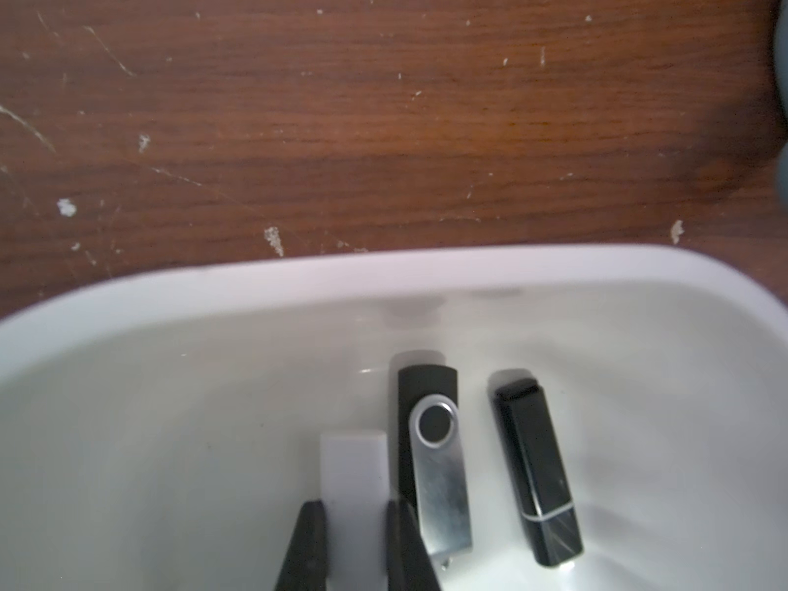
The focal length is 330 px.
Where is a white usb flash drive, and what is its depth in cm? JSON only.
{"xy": [353, 460], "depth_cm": 8.4}
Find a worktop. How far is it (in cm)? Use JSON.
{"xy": [349, 128], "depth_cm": 11.1}
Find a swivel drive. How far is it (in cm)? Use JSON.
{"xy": [439, 475], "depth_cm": 9.7}
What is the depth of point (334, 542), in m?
0.080
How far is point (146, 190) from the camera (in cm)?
9.8
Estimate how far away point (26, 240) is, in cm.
9.1
